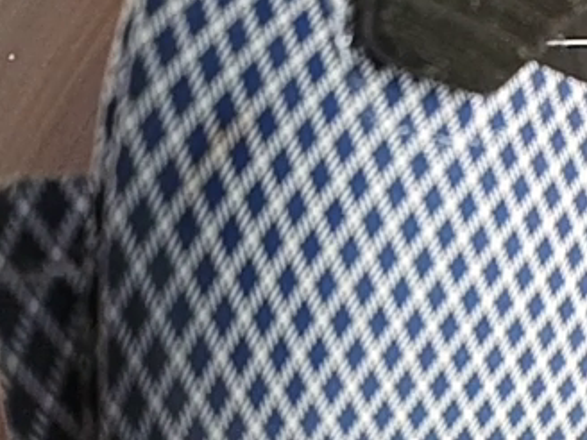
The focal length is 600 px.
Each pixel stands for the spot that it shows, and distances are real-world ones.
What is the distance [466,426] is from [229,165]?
0.034 meters

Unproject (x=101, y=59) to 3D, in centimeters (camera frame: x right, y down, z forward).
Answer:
(-9.8, -8.0, 28.6)

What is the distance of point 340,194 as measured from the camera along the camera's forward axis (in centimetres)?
5.2

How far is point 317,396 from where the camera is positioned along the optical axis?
51 mm

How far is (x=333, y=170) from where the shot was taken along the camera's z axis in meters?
0.052

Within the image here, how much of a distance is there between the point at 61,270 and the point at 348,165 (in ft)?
0.088

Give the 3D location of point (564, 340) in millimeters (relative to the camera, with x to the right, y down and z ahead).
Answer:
(28, 13, 57)

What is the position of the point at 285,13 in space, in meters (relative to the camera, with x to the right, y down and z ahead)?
(-0.001, -0.018, 0.050)

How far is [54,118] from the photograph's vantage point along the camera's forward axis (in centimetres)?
28.8

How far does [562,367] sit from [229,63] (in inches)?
1.77

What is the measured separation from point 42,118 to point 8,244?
26.9cm

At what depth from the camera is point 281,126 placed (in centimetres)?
5.1

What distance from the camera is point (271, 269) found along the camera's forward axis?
0.166 ft

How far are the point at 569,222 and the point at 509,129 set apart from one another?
1.2cm

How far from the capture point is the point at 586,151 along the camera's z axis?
0.057 m

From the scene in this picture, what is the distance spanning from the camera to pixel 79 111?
0.283 metres

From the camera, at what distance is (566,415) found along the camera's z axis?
59mm

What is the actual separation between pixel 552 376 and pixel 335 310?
0.025 meters
